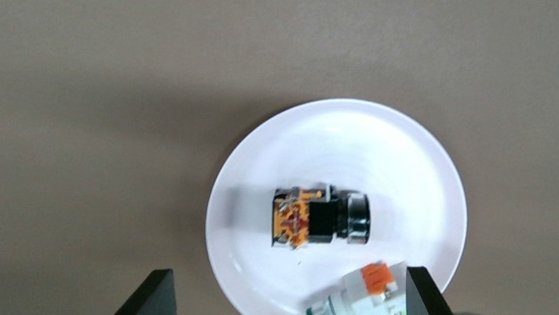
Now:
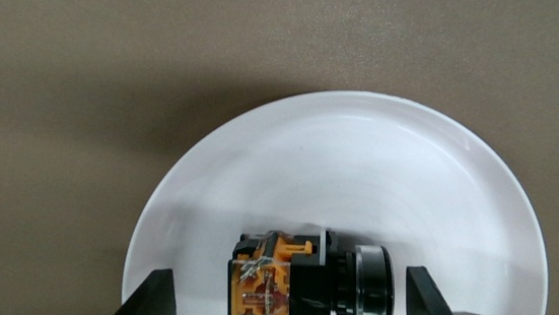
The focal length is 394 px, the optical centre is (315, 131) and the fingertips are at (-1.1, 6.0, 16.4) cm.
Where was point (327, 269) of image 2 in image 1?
[331, 205]
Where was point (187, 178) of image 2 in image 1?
[242, 154]
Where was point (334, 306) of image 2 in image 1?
[335, 228]
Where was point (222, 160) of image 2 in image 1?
[264, 142]
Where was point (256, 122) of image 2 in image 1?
[286, 118]
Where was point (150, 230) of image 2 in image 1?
[221, 186]
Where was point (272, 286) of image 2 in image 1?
[298, 215]
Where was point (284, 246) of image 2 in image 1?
[304, 194]
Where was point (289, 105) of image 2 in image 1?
[307, 107]
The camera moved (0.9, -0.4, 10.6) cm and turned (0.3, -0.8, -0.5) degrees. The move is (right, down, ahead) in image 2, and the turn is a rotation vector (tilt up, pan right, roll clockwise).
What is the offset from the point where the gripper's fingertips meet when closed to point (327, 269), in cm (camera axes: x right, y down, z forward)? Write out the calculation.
Match in image 1: (331, 205)
Lens distortion: small
Corrected for the turn = (331, 205) rotated by (-0.3, 0.8, 0.5) degrees = (336, 207)
Shift in y = 207 - 269 = -62 px
Pixels from centre = 207 - 131 = 76 px
Depth = (focal length * move down - pixels from centre * move ahead) / shift = (394 * (-0.4) - 76 * 10.6) / (-62) = (-157.6 - 805.6) / (-62) = -963.2 / (-62) = 15.5 cm
Right of the camera = (x - centre x) * depth / focal length = (327 - 315) * 15.5 / 394 = 0.5 cm
Down from the camera = (y - centre y) * depth / focal length = (269 - 131) * 15.5 / 394 = 5.4 cm
Offset = (right, down, depth) - fingertips = (0.5, 5.4, 15.5) - (-1.1, 6.0, 16.4) = (1.6, -0.6, -0.9) cm
Would closing now pinch that exact spot? yes
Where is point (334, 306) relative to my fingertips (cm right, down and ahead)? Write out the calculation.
Match in image 1: (335, 228)
Lens distortion: small
Corrected for the turn = (335, 228) rotated by (-0.3, 0.8, 0.5) degrees = (340, 230)
Shift in y = 230 - 306 = -76 px
Pixels from centre = 230 - 131 = 99 px
Depth = (focal length * move down - pixels from centre * move ahead) / shift = (394 * (-0.4) - 99 * 10.6) / (-76) = (-157.6 - 1049.4) / (-76) = -1207 / (-76) = 15.9 cm
Right of the camera = (x - centre x) * depth / focal length = (334 - 315) * 15.9 / 394 = 0.8 cm
Down from the camera = (y - centre y) * depth / focal length = (306 - 131) * 15.9 / 394 = 7.1 cm
Offset = (right, down, depth) - fingertips = (0.8, 7.1, 15.9) - (-1.1, 6.0, 16.4) = (1.9, 1.1, -0.5) cm
Would closing now pinch that exact spot? maybe
